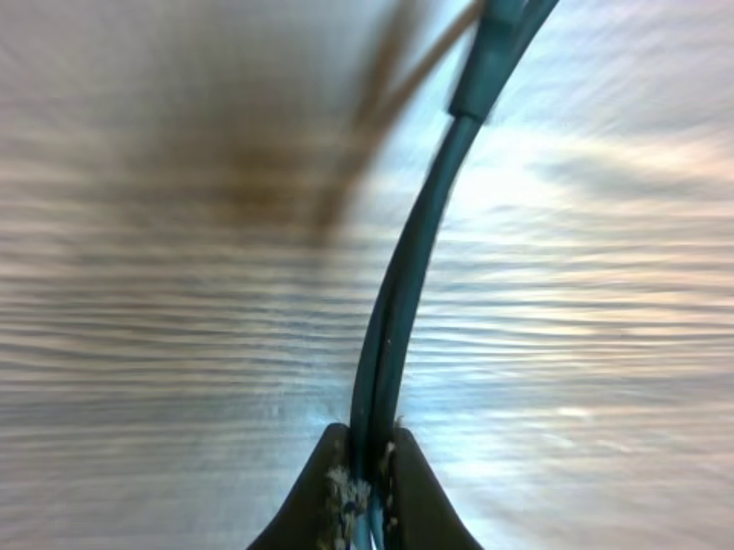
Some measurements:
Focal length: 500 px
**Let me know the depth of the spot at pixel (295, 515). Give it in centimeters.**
6.1

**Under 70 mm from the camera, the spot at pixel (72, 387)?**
No

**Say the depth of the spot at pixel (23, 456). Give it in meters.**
0.145

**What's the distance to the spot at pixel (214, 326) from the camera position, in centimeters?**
13.7

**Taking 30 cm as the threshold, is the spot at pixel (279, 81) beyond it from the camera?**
No

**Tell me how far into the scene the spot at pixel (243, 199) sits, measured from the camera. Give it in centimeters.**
12.7

